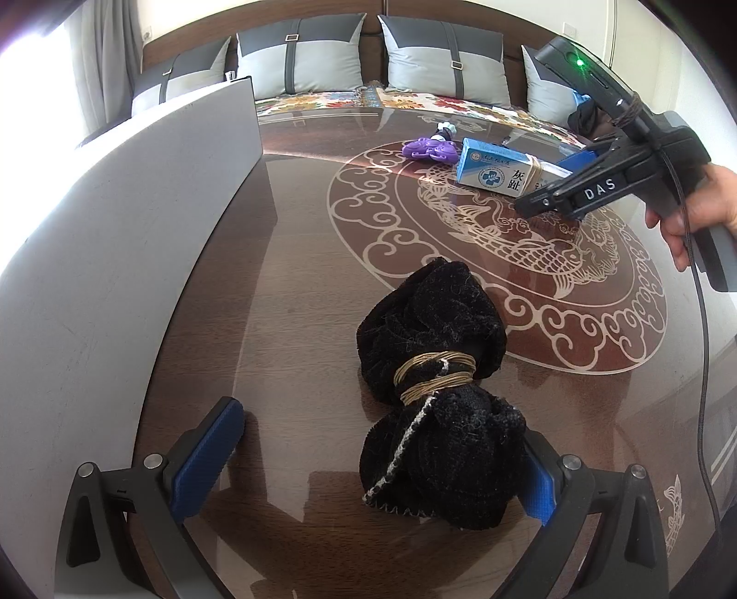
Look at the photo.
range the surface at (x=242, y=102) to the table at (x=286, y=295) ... 214 mm
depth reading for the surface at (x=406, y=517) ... 89 mm
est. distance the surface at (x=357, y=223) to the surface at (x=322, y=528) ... 179 mm
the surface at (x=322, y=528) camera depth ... 86 mm
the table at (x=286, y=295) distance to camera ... 151 mm
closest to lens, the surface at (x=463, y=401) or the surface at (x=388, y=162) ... The surface at (x=463, y=401)
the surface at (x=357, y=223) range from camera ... 189 mm
